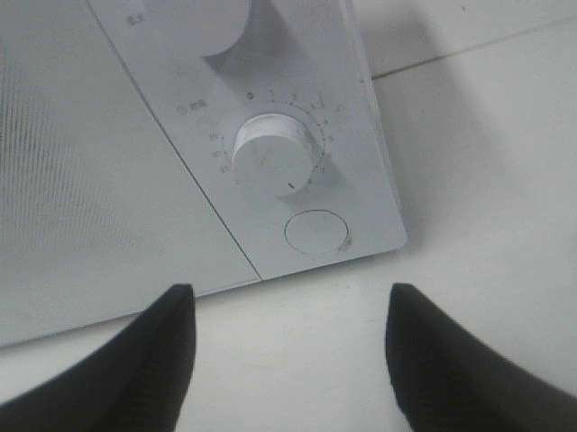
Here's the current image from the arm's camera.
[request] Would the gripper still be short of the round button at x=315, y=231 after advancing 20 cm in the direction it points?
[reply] nope
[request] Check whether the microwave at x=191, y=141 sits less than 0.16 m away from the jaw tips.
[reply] yep
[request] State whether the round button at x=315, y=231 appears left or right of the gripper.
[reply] My answer: right.
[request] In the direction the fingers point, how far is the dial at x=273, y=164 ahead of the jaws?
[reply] Approx. 3.8 in.
